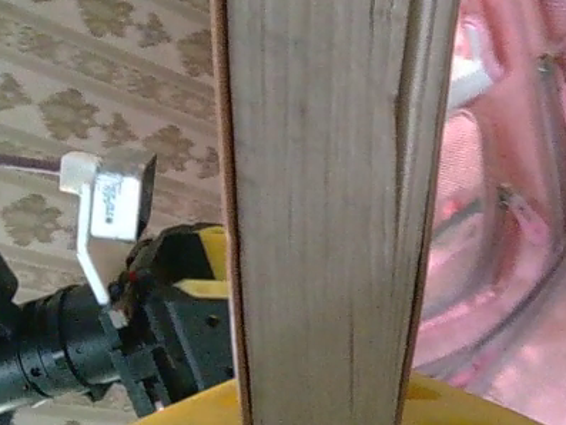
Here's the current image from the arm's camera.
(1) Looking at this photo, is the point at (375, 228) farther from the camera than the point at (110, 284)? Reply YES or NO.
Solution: NO
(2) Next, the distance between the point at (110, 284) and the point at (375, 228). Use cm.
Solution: The direct distance between the point at (110, 284) and the point at (375, 228) works out to 26.1 centimetres.
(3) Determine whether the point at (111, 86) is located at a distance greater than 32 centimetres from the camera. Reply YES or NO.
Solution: YES
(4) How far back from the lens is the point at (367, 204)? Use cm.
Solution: Relative to the camera, the point at (367, 204) sits at a depth of 5.3 centimetres.
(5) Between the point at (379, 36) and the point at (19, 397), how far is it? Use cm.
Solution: The distance of the point at (19, 397) from the point at (379, 36) is about 32.3 centimetres.
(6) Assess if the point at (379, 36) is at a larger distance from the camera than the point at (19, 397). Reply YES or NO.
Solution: NO
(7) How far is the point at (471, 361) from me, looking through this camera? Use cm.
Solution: The point at (471, 361) appears at a camera distance of 31.4 centimetres.
